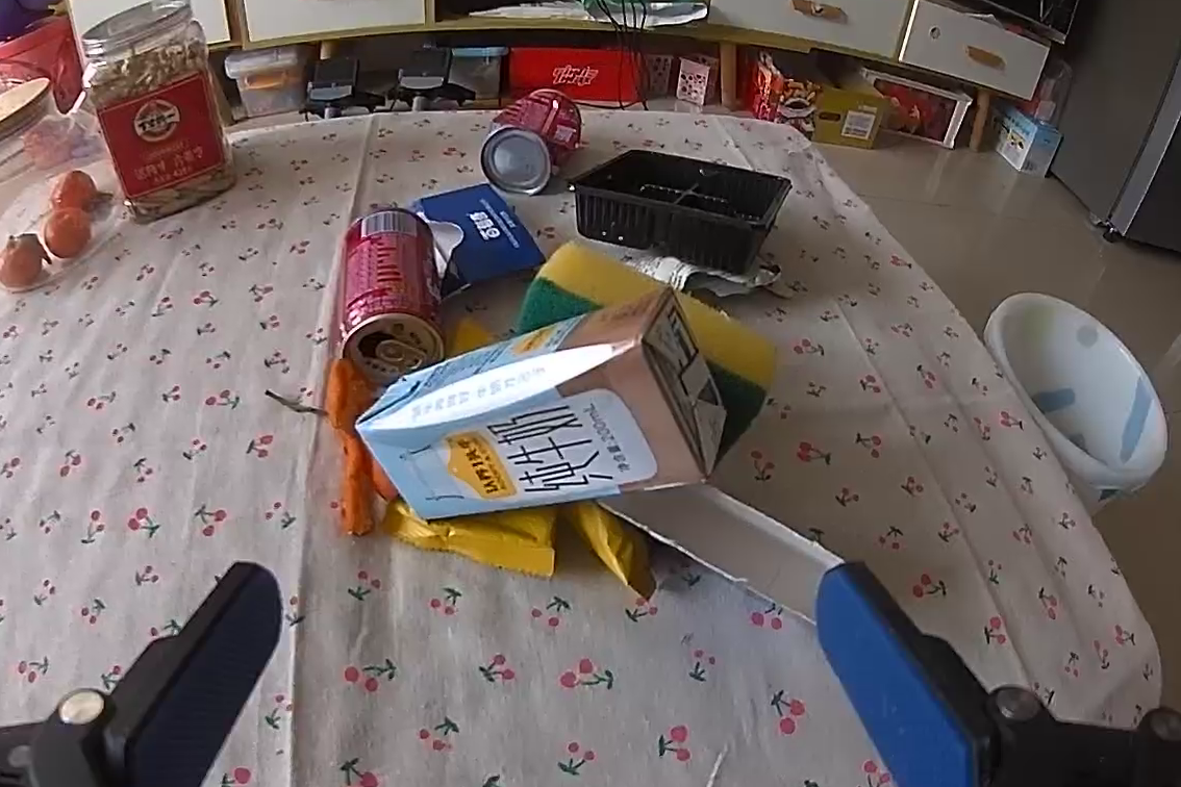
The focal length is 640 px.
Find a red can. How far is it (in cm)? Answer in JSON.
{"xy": [391, 281], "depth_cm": 28.8}
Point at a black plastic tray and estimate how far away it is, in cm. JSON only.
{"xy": [697, 211], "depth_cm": 31.4}
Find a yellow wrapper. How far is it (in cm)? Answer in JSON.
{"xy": [518, 540], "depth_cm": 23.9}
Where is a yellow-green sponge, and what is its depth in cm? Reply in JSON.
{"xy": [581, 281], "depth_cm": 21.1}
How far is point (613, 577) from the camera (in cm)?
24.8
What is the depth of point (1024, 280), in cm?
98.8
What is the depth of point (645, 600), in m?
0.241
